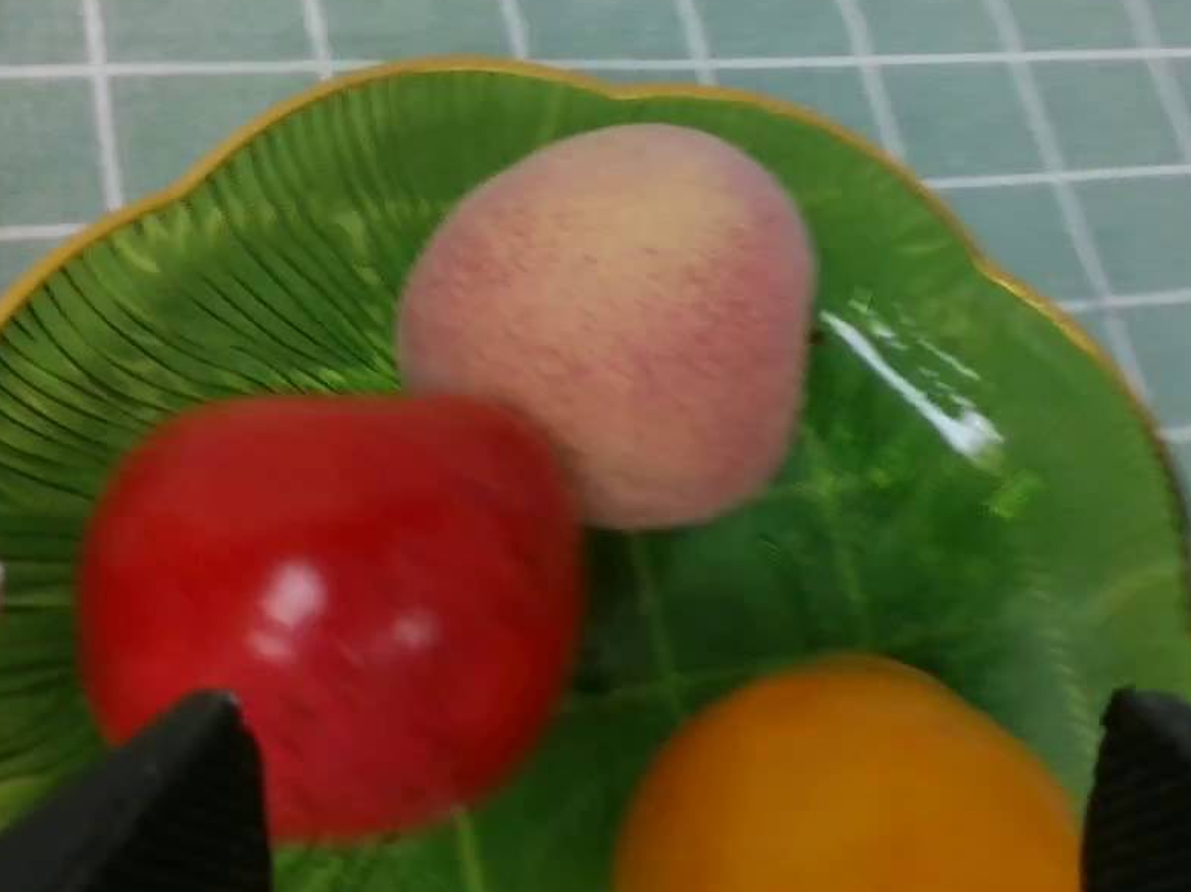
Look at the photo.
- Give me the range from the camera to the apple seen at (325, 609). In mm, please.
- 191 millimeters
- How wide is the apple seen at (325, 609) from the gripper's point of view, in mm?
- 73 millimeters
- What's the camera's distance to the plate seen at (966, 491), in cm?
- 30.9 centimeters
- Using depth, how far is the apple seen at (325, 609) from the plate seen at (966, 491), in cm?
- 16.6 centimeters
